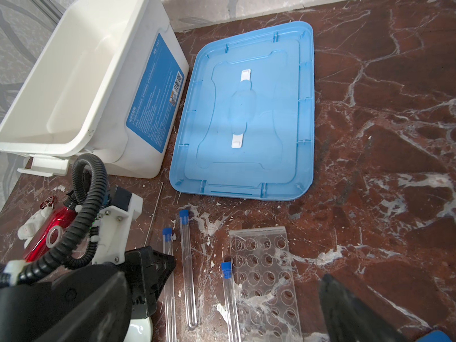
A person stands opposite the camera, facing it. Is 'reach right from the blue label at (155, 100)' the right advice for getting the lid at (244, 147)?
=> no
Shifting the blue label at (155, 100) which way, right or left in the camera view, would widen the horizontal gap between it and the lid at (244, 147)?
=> left
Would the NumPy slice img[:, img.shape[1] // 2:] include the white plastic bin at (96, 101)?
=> no
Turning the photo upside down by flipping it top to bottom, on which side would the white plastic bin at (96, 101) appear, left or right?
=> left
